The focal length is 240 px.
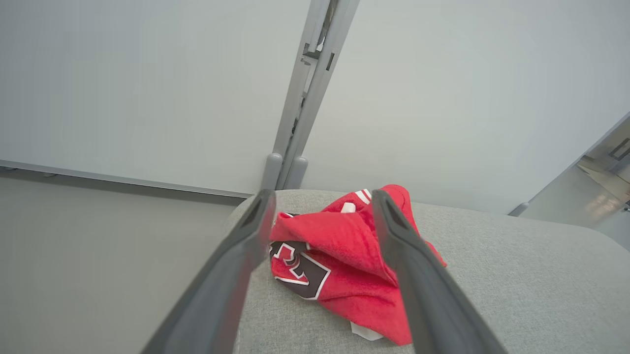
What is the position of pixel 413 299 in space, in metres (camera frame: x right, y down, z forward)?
(0.028, 0.030, 0.067)

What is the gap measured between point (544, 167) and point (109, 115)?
130.3 centimetres

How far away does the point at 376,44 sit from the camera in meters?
0.505

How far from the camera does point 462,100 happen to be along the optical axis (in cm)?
60.9

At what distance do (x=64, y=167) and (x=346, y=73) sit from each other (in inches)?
29.55

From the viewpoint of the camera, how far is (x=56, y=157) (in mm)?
560

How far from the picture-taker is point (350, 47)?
19.93 inches

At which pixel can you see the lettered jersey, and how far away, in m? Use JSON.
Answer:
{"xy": [339, 266], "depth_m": 0.227}

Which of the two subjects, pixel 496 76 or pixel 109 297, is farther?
pixel 496 76

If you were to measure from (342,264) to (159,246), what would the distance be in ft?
1.963

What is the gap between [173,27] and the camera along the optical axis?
43.7 cm

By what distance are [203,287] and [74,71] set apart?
0.665m

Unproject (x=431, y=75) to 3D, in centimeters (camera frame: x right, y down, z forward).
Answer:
(27.2, -28.3, 56.0)

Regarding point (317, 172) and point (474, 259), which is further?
point (317, 172)

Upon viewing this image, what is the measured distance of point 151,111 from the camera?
1.743ft

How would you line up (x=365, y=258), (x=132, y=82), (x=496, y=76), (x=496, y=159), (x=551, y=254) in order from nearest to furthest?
1. (x=365, y=258)
2. (x=551, y=254)
3. (x=132, y=82)
4. (x=496, y=76)
5. (x=496, y=159)

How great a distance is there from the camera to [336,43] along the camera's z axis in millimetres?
499

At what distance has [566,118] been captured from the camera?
2.197ft
